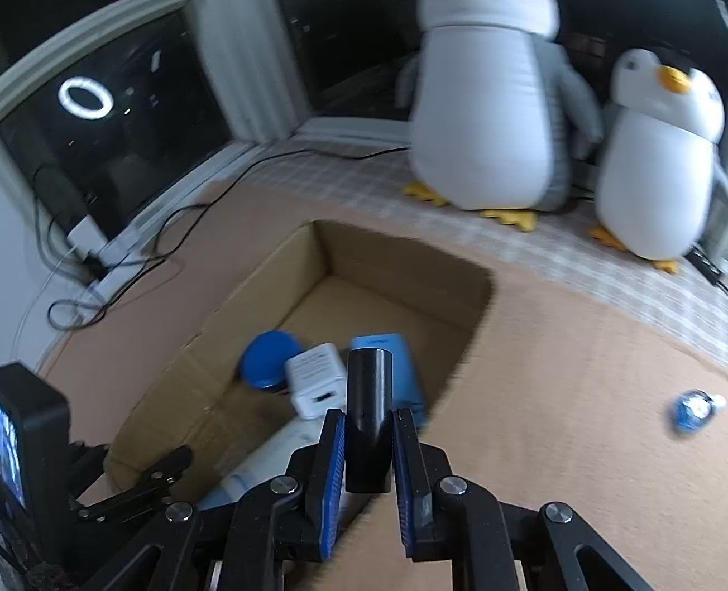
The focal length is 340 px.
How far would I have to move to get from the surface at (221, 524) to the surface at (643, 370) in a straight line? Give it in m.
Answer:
Best guess: 0.287m.
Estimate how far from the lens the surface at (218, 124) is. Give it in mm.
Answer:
557mm.
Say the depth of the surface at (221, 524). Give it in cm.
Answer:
6.3cm from the camera.
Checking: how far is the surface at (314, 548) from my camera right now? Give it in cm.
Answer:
About 5.7cm from the camera.
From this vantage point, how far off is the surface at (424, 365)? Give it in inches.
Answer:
9.5in from the camera.
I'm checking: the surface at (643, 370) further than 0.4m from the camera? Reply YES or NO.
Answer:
NO.
